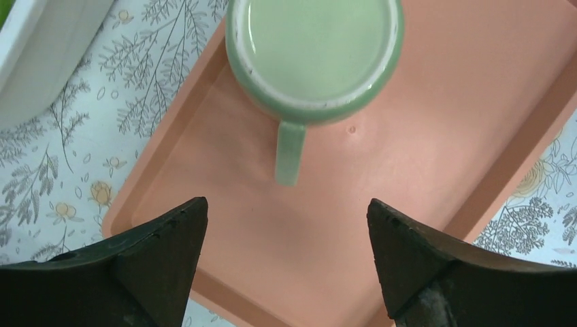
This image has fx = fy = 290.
[request] What's the approach-axis offset to the pink tray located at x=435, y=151 from the fingertips? [centimetres] Round it.
[reply] 7
[request] can u tell if the pink tray is left or right of gripper
[reply] right
